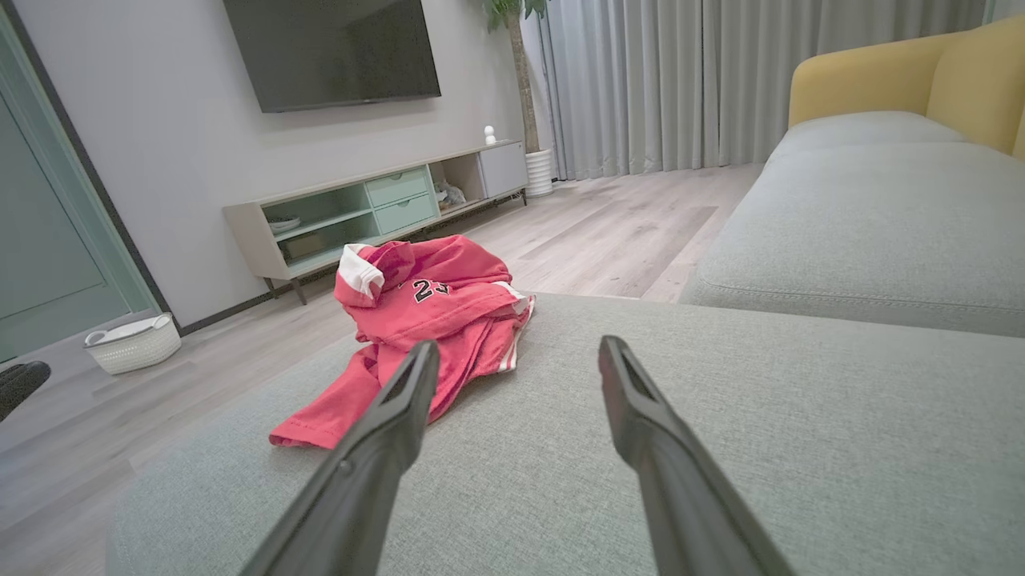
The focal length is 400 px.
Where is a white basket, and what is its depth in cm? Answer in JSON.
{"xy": [132, 345], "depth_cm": 152.5}
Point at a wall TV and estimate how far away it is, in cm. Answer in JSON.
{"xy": [336, 48], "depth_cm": 211.5}
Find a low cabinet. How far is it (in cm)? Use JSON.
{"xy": [376, 208], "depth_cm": 215.5}
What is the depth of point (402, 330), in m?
0.34
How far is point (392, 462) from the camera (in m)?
0.08
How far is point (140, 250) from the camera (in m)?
1.66
